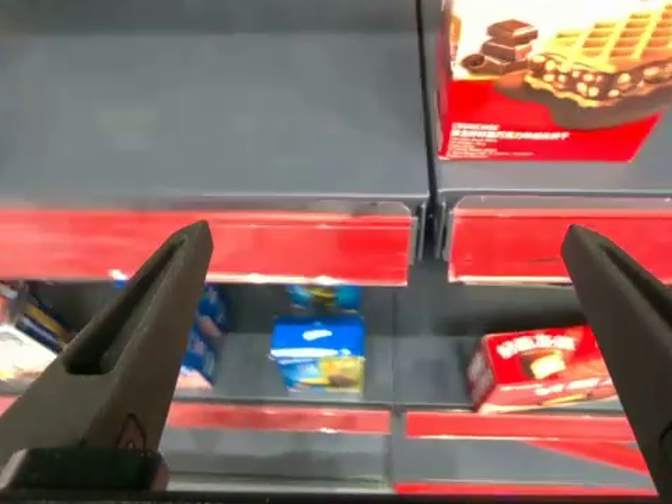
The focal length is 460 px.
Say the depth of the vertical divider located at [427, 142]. 23.8 cm
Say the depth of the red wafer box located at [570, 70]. 17.6 cm
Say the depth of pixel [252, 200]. 22.1 cm
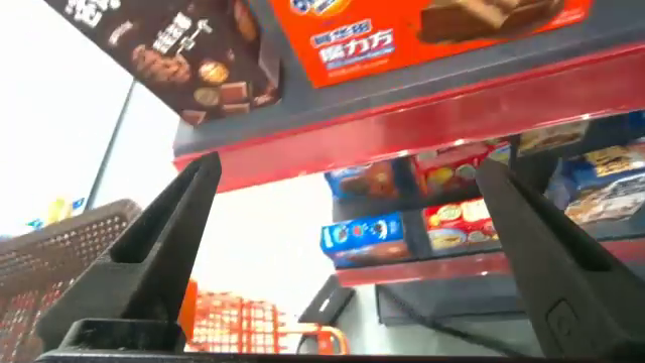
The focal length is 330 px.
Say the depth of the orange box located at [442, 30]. 17.2 cm
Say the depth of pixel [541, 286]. 8.6 cm
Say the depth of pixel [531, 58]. 16.8 cm
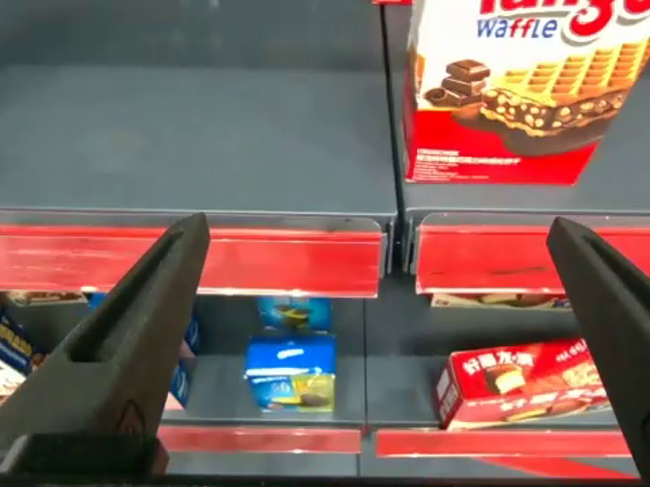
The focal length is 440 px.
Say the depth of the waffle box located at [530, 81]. 18.7 cm
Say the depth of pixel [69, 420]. 6.7 cm
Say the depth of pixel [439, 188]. 23.5 cm
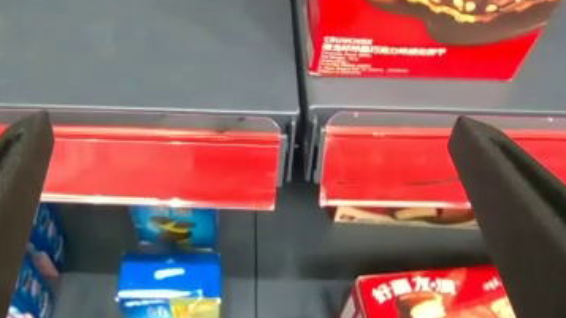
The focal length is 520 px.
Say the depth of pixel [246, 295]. 59.3 cm
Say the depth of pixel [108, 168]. 23.0 cm
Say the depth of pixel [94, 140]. 22.2 cm
